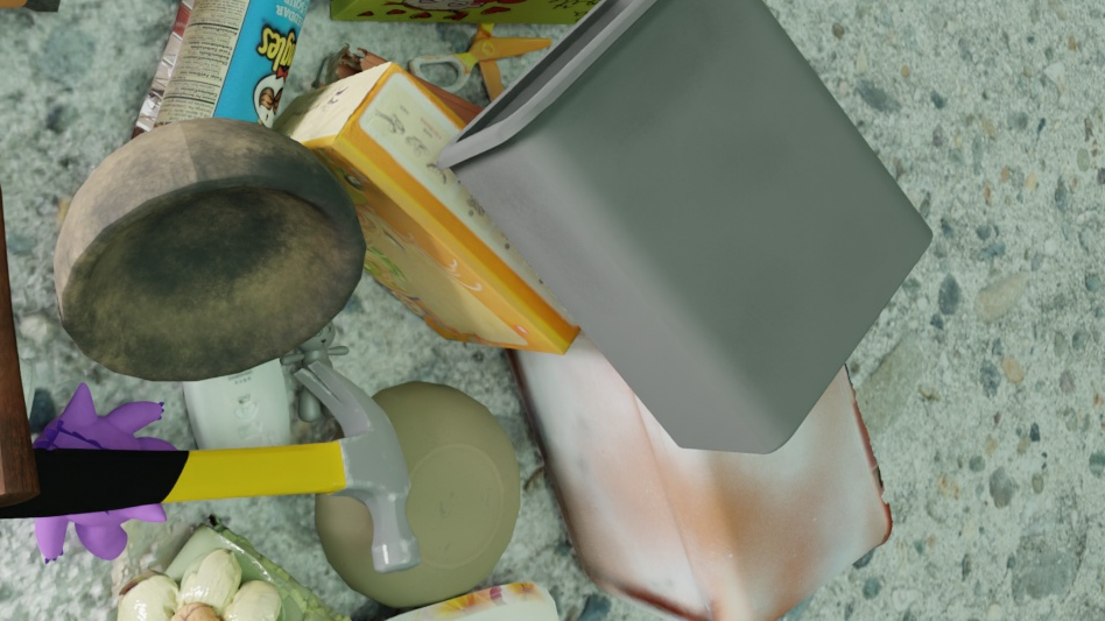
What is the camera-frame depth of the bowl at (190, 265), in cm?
57.9
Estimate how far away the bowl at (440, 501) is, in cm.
71.5
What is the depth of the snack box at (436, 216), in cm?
67.1
